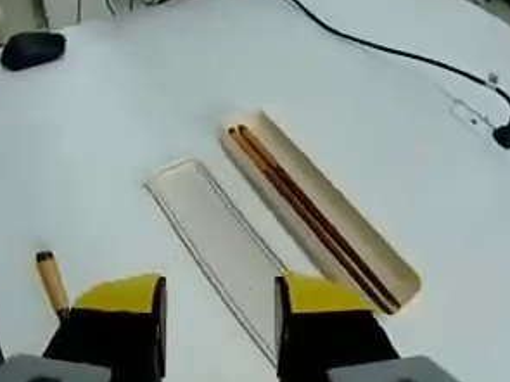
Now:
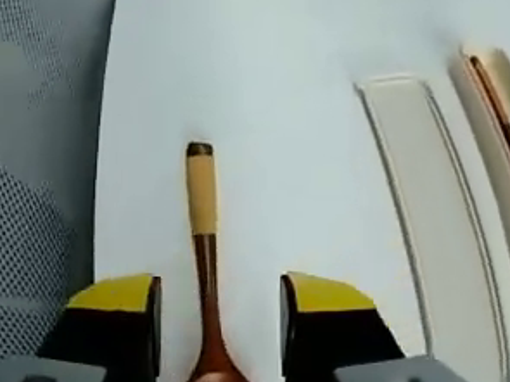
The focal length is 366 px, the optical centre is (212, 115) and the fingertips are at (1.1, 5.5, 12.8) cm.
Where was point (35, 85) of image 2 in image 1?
out of view
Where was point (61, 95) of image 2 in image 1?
out of view
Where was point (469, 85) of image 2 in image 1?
[236, 149]
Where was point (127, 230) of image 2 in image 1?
[8, 328]
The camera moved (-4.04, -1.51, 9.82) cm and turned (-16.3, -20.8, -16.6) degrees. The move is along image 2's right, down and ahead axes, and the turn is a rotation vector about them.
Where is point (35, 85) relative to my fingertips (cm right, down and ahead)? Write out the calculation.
Same point in image 1: out of view, so can't triangulate
Estimated depth ≈ 20.8 cm
Right of the camera ≈ -11.0 cm
Down from the camera ≈ -1.9 cm
Offset = (right, down, depth) − fingertips = (-11.0, -1.9, 20.8) − (1.1, 5.5, 12.8) = (-12.1, -7.4, 8.0) cm
Between the fingers? no
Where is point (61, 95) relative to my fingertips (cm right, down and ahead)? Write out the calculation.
Same point in image 1: out of view, so can't triangulate
Estimated depth ≈ 23.1 cm
Right of the camera ≈ -10.1 cm
Down from the camera ≈ -1.3 cm
Offset = (right, down, depth) − fingertips = (-10.1, -1.3, 23.1) − (1.1, 5.5, 12.8) = (-11.2, -6.8, 10.3) cm
Between the fingers? no
